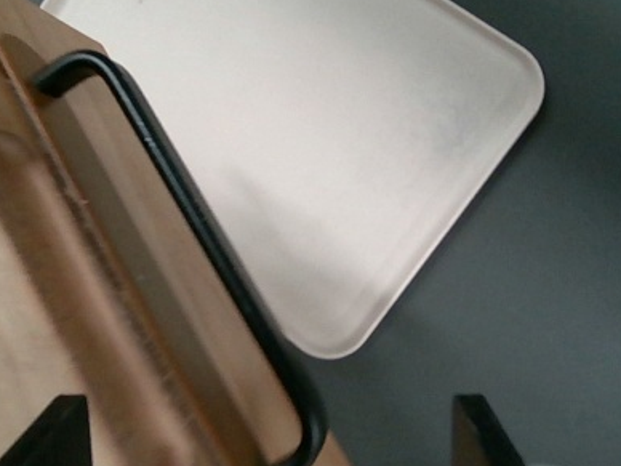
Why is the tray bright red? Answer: The tray isn't red; it's a pale off-white.
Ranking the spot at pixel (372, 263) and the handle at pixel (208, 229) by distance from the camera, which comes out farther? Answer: The spot at pixel (372, 263)
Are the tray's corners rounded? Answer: Yes, they're rounded.
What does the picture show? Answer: A wooden object with a long black handle sits beside a pale, round-cornered tray on a dark grey surface, with dark gripper tips at the bottom edge.
